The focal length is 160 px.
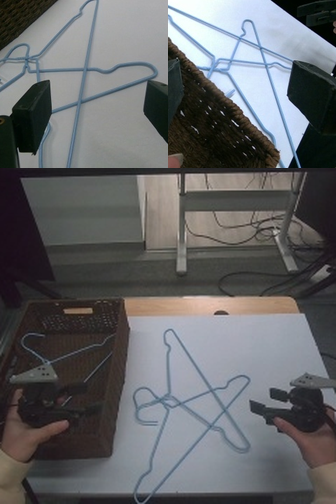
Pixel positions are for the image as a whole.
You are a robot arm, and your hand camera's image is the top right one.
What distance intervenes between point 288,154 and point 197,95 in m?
0.197

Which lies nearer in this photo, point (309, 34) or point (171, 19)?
point (171, 19)

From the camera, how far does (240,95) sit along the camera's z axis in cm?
29.6

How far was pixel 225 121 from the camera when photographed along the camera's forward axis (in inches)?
5.75

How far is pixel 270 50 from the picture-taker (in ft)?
1.365

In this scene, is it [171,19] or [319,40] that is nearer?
[171,19]

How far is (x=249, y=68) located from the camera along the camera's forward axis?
0.349 metres

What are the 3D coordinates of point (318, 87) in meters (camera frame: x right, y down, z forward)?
(0.035, 0.002, 0.089)

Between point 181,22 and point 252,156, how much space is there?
32.4 cm

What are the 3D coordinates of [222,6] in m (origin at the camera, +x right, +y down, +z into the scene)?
(-0.085, -0.227, 0.446)

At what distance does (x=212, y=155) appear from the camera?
0.694 ft

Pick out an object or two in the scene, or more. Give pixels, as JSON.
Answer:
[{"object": "crossed hangers", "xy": [243, 39]}]

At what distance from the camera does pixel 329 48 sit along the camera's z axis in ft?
1.895

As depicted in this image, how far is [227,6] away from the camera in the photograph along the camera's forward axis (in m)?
0.456

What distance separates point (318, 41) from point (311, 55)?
110 millimetres

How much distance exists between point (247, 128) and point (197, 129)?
11.0 centimetres

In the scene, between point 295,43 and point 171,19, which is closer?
point 171,19

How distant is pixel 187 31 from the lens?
328 mm
